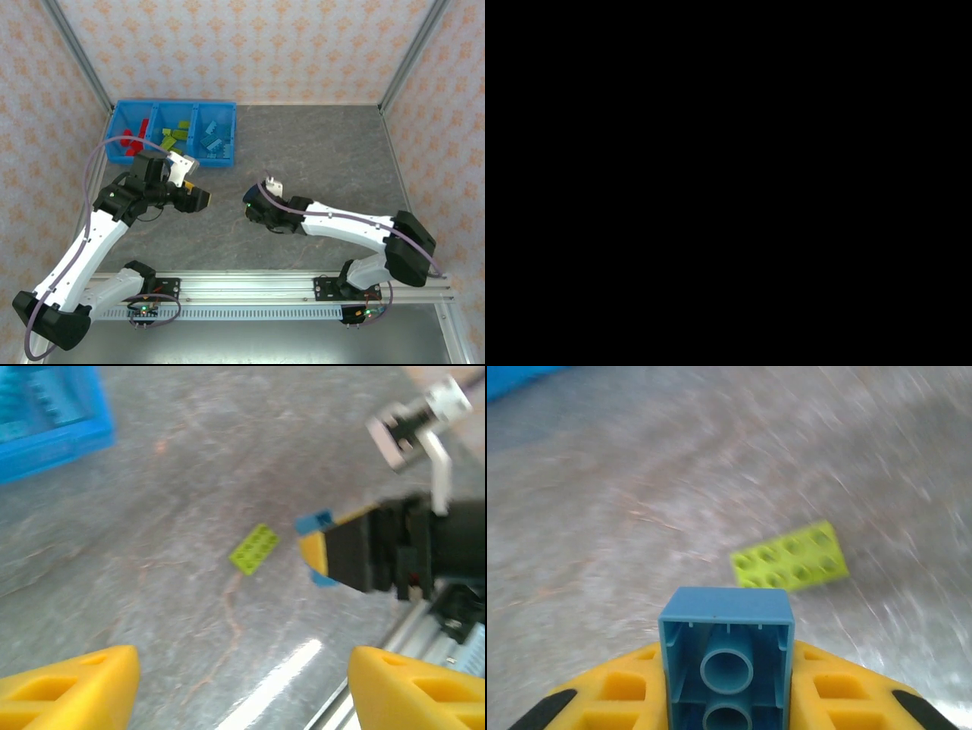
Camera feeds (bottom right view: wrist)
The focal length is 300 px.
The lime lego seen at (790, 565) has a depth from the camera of 17.5 cm.
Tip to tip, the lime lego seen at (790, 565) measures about 6.5 cm.
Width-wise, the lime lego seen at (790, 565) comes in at 3.3 cm.
